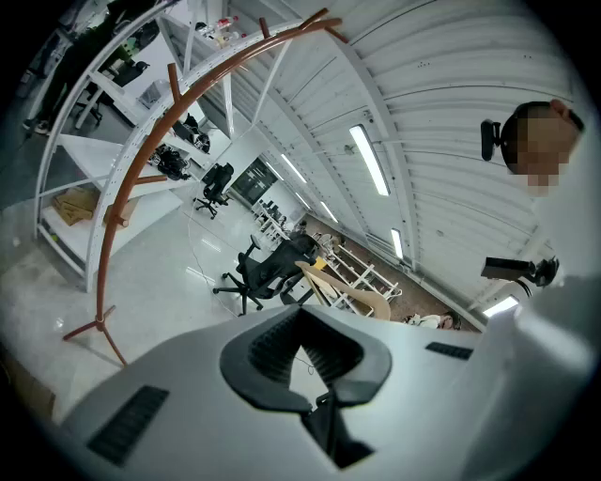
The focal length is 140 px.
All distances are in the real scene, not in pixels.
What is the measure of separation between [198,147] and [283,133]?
3.265 meters

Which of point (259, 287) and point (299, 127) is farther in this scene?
point (299, 127)

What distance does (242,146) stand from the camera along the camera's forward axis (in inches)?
159.15

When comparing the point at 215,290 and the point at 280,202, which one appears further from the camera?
the point at 280,202

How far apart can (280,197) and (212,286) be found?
3.746 m

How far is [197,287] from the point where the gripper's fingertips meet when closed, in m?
1.614

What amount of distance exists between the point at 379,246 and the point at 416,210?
213.1 cm

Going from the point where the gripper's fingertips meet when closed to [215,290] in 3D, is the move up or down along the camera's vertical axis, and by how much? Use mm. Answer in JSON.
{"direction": "down", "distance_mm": 504}

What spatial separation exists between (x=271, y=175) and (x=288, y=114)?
2172 mm

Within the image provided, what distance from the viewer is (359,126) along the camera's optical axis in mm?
1358

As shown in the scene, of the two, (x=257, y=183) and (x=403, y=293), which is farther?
(x=257, y=183)

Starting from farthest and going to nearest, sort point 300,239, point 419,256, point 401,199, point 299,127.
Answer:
point 419,256
point 299,127
point 401,199
point 300,239

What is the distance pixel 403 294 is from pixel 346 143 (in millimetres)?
4078

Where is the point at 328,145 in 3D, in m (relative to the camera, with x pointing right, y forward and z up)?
(0.626, 2.684, 2.008)

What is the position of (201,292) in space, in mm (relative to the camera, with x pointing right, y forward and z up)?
(-998, 1239, -552)

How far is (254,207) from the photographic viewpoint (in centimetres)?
451.0

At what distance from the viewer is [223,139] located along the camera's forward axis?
396.5 centimetres

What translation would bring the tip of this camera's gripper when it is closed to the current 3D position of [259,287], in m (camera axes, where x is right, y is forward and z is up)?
(-0.392, 1.215, -0.419)

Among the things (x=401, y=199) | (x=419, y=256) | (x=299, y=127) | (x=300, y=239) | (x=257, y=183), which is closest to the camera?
(x=300, y=239)

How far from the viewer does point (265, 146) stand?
422.0 centimetres

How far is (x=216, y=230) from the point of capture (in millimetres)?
2542

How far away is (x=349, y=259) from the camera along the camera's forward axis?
4500 millimetres

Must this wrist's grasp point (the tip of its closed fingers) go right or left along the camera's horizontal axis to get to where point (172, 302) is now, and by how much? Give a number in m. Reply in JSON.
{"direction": "left", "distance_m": 1.071}

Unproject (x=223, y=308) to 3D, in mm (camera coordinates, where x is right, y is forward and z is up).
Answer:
(-786, 1303, -733)

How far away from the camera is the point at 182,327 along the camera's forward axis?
32.36 inches

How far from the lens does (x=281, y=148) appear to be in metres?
4.194

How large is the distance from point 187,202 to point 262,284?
7.945 ft
